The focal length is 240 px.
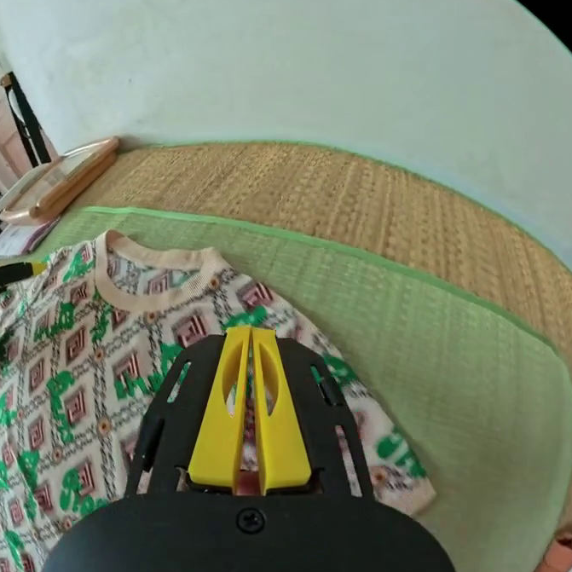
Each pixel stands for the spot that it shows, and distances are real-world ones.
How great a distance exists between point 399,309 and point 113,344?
0.358 m

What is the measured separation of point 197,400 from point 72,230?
22.74 inches

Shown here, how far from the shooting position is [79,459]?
156 millimetres

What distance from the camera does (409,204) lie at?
1.306ft

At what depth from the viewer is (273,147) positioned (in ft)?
1.676

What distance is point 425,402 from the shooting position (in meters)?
0.213

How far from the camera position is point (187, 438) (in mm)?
56

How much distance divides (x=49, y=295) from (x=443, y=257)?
0.656m

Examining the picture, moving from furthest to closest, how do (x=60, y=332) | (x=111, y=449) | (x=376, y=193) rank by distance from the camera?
(x=376, y=193) > (x=60, y=332) > (x=111, y=449)

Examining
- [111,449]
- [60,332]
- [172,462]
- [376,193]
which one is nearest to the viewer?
[172,462]

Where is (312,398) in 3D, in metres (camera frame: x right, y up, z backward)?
(0.010, -0.038, -0.077)

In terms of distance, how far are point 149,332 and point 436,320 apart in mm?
351

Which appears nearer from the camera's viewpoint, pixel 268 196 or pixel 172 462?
pixel 172 462

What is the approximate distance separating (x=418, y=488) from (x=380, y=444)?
0.062 meters

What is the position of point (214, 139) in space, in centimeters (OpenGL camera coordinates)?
(-17.0, 39.6, -56.6)

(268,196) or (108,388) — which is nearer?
(108,388)

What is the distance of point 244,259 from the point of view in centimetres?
31.7

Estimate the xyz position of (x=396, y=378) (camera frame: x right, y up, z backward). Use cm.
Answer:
(12.1, -9.1, -23.0)

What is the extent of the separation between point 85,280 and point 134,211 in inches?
6.71

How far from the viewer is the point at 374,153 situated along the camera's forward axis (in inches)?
19.11

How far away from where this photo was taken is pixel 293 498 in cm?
4.1

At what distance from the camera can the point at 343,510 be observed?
39 mm

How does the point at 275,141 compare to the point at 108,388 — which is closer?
the point at 108,388
